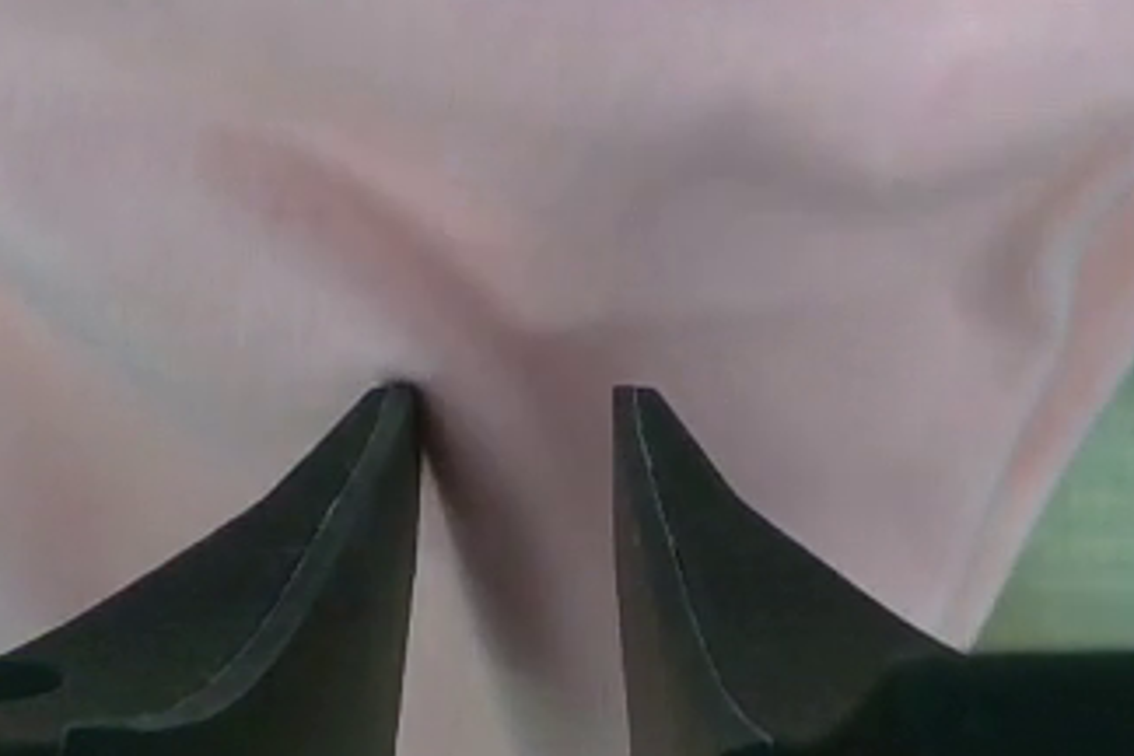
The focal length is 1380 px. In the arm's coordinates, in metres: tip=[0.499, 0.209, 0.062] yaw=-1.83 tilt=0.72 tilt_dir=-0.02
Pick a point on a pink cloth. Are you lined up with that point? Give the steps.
Pink cloth: at (33, 50)
Where the gripper would land if it went straight down: (531, 396)
Offset right in the image ≈ -0.061 m
Offset up in the image ≈ 0.040 m
Image right, in the arm's axes = (cos(yaw), sin(yaw)) = (cos(-1.83), sin(-1.83)) = (-0.256, -0.967)
Image up, in the arm's axes = (-sin(yaw), cos(yaw)) = (0.967, -0.256)
Move = offset right * image right + offset up * image up = -0.061 * (-0.256, -0.967) + 0.040 * (0.967, -0.256) = (0.054, 0.049) m
New position = tip + move = (0.499, 0.209) + (0.054, 0.049) = (0.553, 0.258) m
Distance to move = sqrt(0.054^2 + 0.049^2) = 0.073 m
Lined up (within 0.02 m)? 0.073 >= 0.02, so no
